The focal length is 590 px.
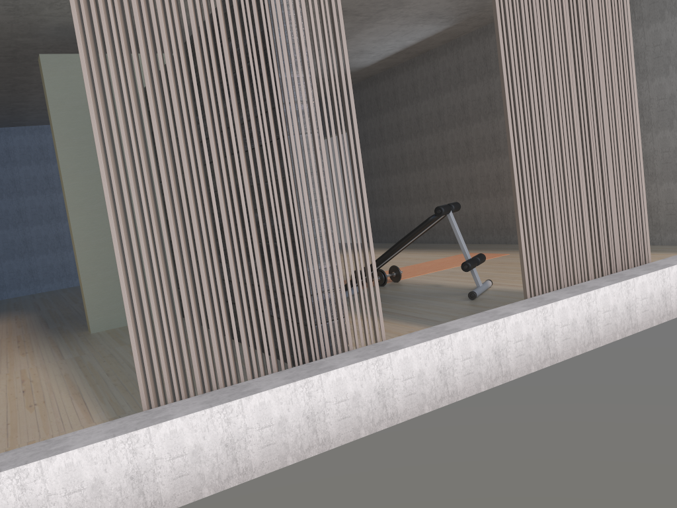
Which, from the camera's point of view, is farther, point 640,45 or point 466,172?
point 466,172

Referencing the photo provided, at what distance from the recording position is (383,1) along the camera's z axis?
581 cm

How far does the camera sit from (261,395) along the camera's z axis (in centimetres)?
219

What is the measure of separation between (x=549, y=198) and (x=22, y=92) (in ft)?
22.6

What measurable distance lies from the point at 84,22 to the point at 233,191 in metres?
0.79

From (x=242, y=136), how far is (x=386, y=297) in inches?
117

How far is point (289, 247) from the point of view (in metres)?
2.46

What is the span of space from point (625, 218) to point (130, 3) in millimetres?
4197

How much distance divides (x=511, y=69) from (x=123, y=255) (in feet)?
7.10

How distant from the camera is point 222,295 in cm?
233

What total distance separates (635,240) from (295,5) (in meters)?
2.51

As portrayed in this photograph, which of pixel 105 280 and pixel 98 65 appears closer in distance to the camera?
pixel 98 65

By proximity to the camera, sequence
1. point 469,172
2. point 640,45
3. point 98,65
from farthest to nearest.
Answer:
point 469,172
point 640,45
point 98,65

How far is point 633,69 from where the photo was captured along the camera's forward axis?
3.56 m

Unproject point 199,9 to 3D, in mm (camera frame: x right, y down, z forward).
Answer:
(-532, -938, 2251)

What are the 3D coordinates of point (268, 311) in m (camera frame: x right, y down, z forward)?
(-0.29, 0.24, 2.44)

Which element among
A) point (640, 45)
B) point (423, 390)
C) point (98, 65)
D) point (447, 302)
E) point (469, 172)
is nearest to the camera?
point (98, 65)

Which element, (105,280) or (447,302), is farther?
(105,280)

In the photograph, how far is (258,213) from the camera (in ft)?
7.84

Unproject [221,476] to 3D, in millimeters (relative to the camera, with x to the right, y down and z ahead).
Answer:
(-424, 804, 2118)

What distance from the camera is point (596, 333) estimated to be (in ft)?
10.2

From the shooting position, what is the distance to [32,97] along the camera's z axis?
7.77m

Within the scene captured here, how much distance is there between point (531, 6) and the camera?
3.12 meters
